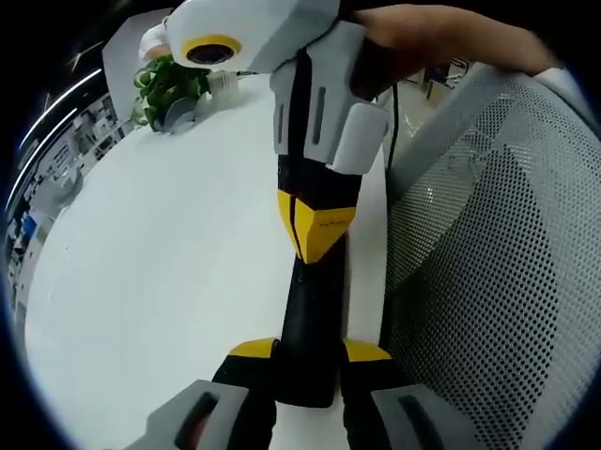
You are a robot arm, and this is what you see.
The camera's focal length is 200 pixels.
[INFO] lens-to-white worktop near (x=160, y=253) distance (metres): 0.164
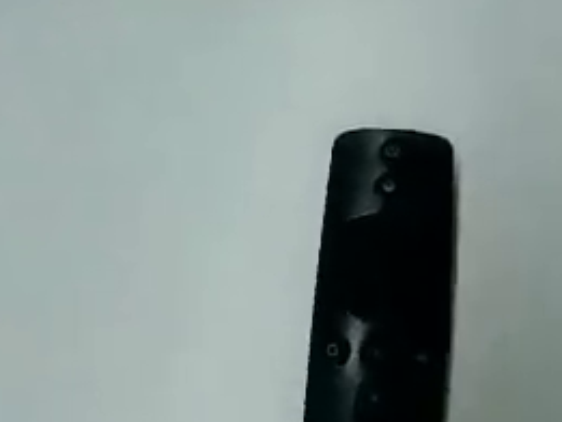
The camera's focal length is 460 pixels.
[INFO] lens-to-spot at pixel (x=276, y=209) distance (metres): 0.153
